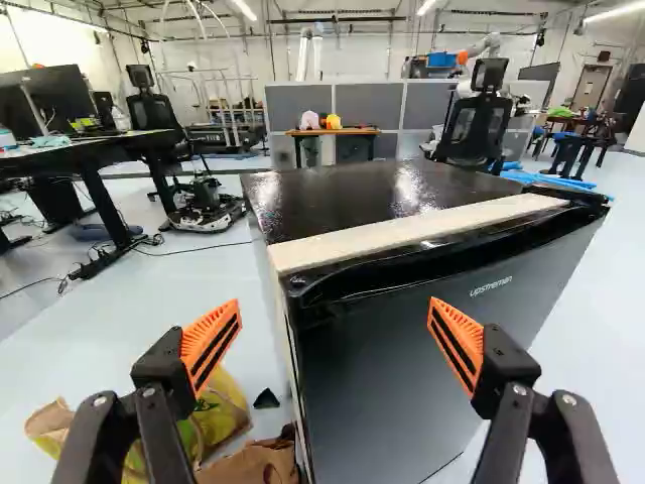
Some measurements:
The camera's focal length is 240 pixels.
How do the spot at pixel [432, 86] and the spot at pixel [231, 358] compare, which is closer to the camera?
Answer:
spot at pixel [231, 358]
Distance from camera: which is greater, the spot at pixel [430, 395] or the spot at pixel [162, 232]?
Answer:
spot at pixel [162, 232]
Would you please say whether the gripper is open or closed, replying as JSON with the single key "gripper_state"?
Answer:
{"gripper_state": "open"}
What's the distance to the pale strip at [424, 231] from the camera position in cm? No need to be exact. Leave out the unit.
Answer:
24
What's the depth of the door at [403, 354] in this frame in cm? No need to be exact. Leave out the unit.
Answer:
27
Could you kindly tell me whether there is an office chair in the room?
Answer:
Yes, there are office chairs in the background.
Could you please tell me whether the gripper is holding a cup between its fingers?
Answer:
No, there is nothing between the gripper's fingers.
